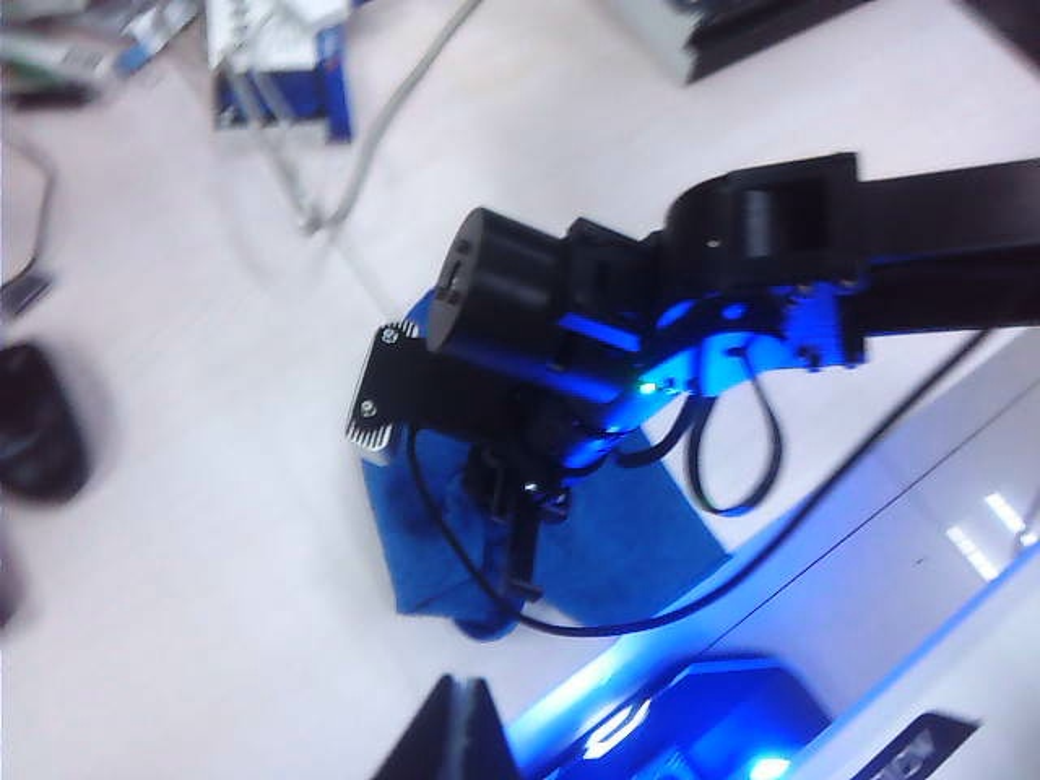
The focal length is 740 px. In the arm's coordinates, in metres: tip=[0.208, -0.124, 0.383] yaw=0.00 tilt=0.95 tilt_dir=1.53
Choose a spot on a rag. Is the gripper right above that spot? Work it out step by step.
Rag: at (426, 561)
Going straight down, the gripper lands at: (477, 728)
Offset right in the picture: about -0.033 m
Offset up in the picture: about 0.083 m
Picture right, in the arm's axes = (cos(yaw), sin(yaw)) = (cos(0.00), sin(0.00)) = (1.000, 0.000)
Picture up, in the arm's axes = (-sin(yaw), cos(yaw)) = (0.000, 1.000)
Move = offset right * picture right + offset up * picture up = -0.033 * (1.000, 0.000) + 0.083 * (0.000, 1.000) = (-0.033, 0.083) m
Target = tip + move = (0.208, -0.124) + (-0.033, 0.083) = (0.175, -0.041) m
Length of the move = sqrt((-0.033)^2 + 0.083^2) = 0.089 m
Lined up (within 0.02 m)? 0.089 >= 0.02, so no
